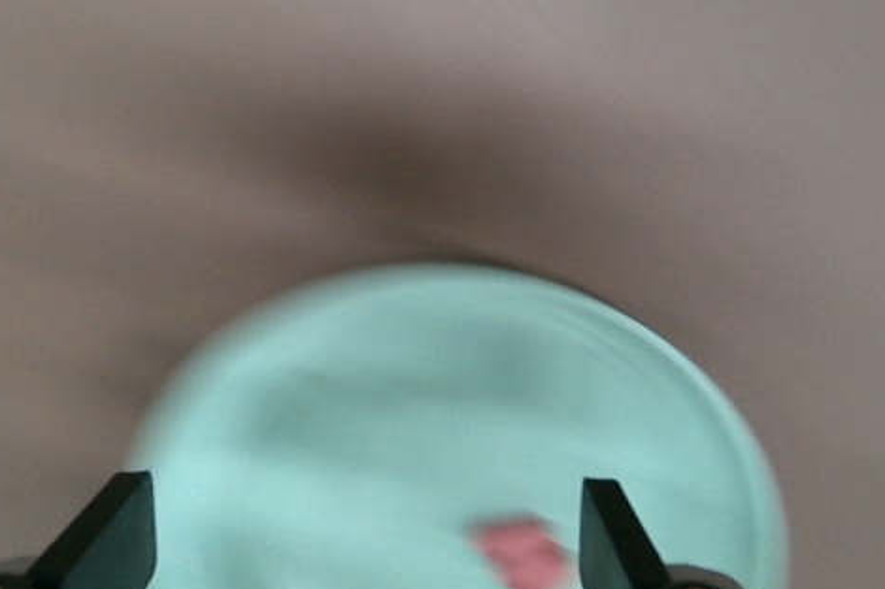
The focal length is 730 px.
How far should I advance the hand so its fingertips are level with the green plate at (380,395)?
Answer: 7.0 cm
